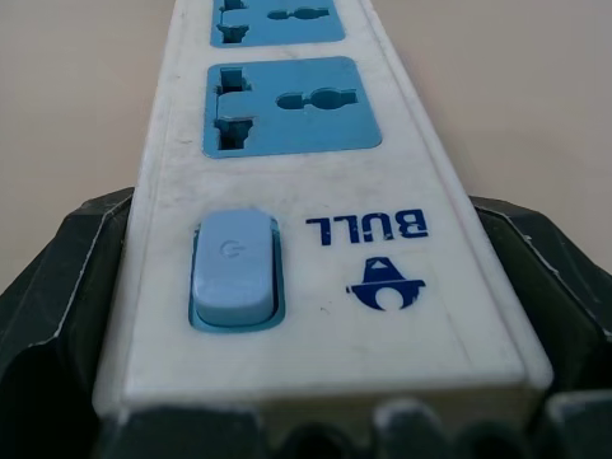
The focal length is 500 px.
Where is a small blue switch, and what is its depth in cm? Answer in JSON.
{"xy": [232, 279], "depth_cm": 6.6}
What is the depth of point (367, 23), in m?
0.126
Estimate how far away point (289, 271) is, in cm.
7.0
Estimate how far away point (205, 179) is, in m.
0.084
